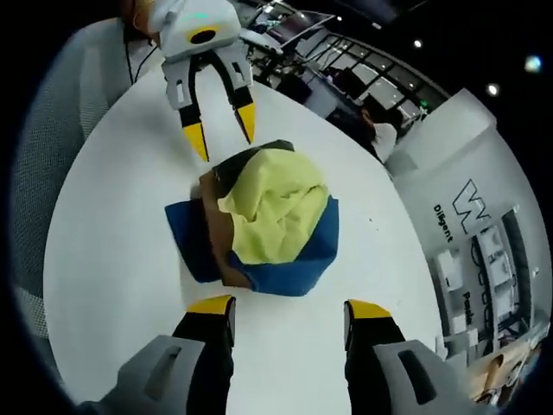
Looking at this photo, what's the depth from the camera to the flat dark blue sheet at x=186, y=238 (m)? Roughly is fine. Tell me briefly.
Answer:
Somewhere near 0.16 m.
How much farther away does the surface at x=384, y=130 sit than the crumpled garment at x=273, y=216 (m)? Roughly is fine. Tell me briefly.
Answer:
1.50 m behind.
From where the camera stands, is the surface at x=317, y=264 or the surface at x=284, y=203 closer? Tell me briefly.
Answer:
The surface at x=317, y=264, by the look of it.
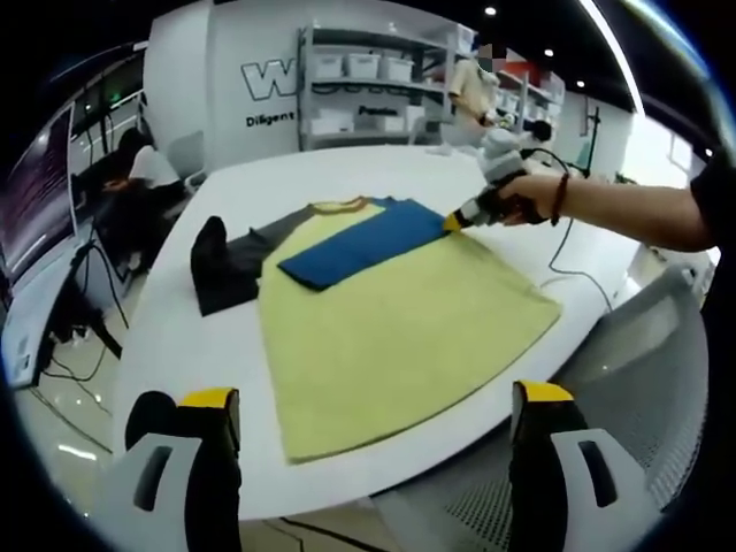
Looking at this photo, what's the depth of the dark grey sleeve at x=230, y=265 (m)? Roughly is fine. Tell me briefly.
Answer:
Somewhere near 0.29 m.
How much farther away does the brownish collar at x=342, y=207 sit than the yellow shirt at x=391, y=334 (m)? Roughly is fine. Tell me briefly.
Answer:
0.23 m behind.
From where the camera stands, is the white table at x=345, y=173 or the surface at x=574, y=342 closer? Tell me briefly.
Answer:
The surface at x=574, y=342, by the look of it.
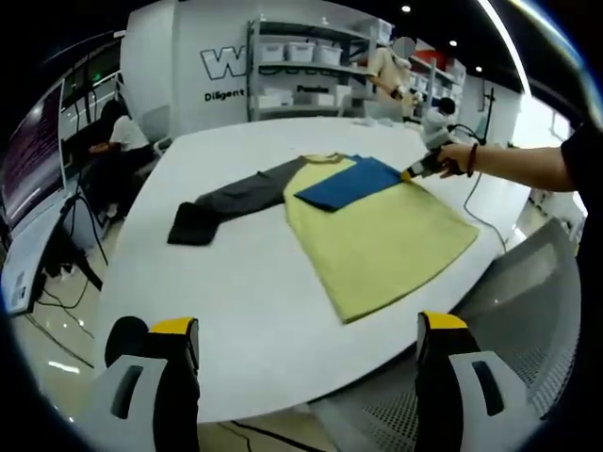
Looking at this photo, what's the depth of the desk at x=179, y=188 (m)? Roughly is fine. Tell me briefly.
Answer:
Somewhere near 0.41 m.
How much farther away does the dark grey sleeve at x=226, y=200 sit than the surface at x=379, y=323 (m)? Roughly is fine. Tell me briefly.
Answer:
0.17 m behind.
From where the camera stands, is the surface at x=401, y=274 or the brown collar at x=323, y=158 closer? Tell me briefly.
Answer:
The surface at x=401, y=274, by the look of it.
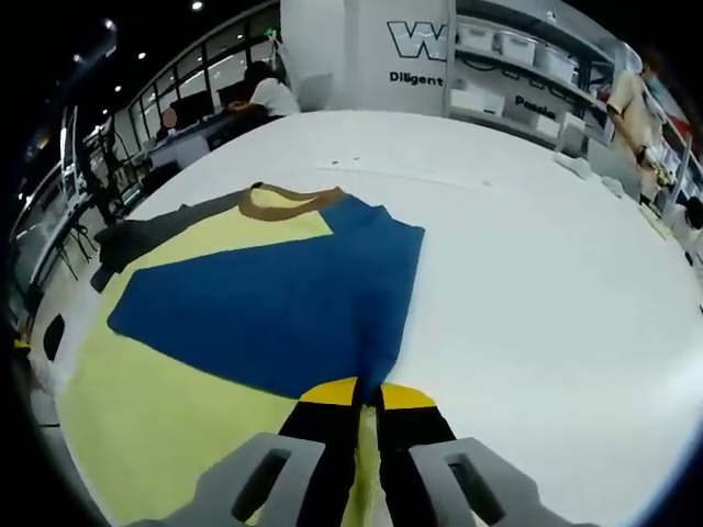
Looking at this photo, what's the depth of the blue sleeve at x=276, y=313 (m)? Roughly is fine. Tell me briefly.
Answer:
Somewhere near 0.15 m.
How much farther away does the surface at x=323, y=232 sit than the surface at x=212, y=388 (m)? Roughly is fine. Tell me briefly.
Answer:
0.09 m behind.
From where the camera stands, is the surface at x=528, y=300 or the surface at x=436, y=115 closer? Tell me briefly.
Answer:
The surface at x=528, y=300, by the look of it.
